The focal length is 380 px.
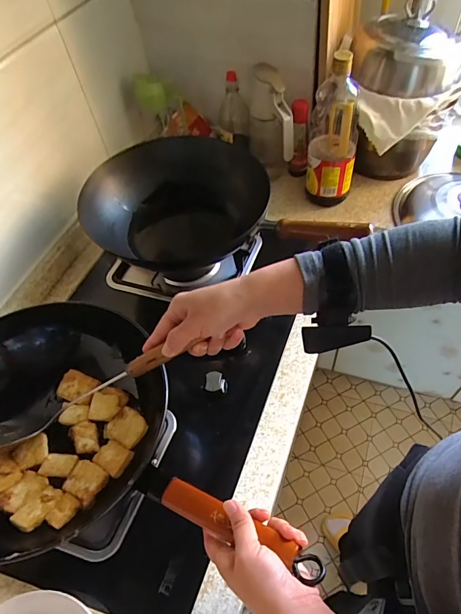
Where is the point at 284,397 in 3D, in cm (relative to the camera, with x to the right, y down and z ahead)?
(9.1, 15.4, 59.3)

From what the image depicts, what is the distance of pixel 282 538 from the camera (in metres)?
0.298

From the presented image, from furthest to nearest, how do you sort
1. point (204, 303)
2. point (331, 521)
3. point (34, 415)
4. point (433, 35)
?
1. point (331, 521)
2. point (433, 35)
3. point (34, 415)
4. point (204, 303)

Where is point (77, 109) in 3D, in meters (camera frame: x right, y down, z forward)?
(-0.276, -0.352, 0.846)

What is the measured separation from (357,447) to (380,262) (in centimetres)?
108.8

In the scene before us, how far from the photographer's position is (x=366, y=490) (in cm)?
113.1

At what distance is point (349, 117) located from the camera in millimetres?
768

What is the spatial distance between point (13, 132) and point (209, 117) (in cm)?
45.6

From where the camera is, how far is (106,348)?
1.707ft

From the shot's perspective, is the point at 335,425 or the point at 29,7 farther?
the point at 335,425

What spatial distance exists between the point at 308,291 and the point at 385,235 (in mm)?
88

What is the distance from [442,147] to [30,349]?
3.083ft

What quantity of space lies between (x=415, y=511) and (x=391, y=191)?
764mm

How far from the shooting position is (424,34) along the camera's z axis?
797 millimetres

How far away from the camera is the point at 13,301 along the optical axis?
2.427ft

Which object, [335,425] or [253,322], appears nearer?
[253,322]

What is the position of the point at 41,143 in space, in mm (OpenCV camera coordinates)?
(-323, -269, 788)

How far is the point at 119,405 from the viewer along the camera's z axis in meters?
0.526

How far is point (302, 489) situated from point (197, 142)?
1.037 metres

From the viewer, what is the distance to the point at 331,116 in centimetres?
79.3

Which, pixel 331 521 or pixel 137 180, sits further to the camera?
pixel 331 521

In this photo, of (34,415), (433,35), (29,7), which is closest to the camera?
(34,415)

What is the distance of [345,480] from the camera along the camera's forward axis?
116.6 cm
